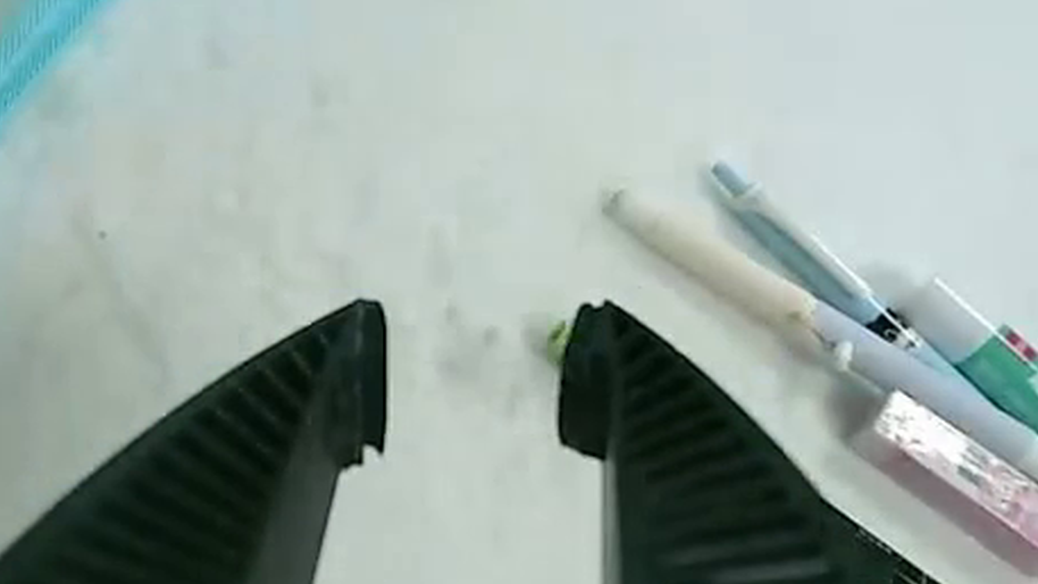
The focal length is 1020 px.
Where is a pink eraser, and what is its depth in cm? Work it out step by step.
Position in the image: (1018, 519)
Opposite edges: (953, 519), (998, 457)
Apparent size = √((998 − 953)² + (519 − 457)²) = 77 px
Real size ≈ 2.2 cm
Depth = focal length × real size / apparent size = 1020 × 2.2 / 77 = 29.1 cm
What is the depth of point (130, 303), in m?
0.278
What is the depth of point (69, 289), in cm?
27.8
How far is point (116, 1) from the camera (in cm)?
32.8
